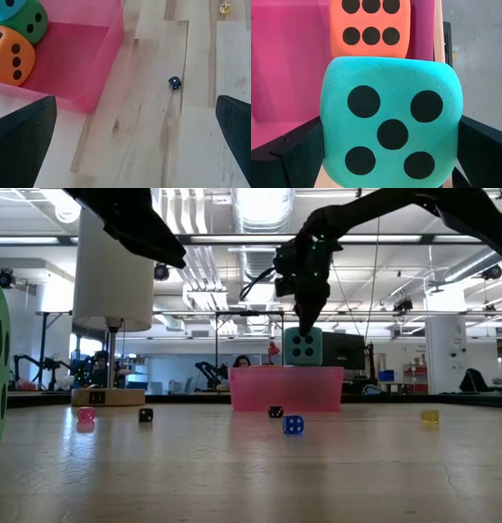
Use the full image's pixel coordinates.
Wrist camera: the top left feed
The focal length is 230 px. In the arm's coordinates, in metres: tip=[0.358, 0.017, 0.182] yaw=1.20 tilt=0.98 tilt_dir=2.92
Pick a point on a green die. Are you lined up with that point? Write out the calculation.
Green die: pixel (31, 19)
Where the gripper would land if lowered vertically: (162, 175)
Gap right in the image ≈ -0.197 m
Gap up in the image ≈ 0.248 m
Image right, in the arm's axes = (cos(yaw), sin(yaw)) = (cos(1.20), sin(1.20)) = (0.362, 0.932)
Image up, in the arm's axes = (-sin(yaw), cos(yaw)) = (-0.932, 0.362)
Move = gap right × image right + gap up × image up = -0.197 × (0.362, 0.932) + 0.248 × (-0.932, 0.362) = (-0.302, -0.094) m
Goal = tip + move = (0.358, 0.017) + (-0.302, -0.094) = (0.056, -0.077) m
Distance to move = √((-0.302)² + (-0.094)²) = 0.316 m
Lined up (within 0.02 m)? 0.316 ≥ 0.02, so no
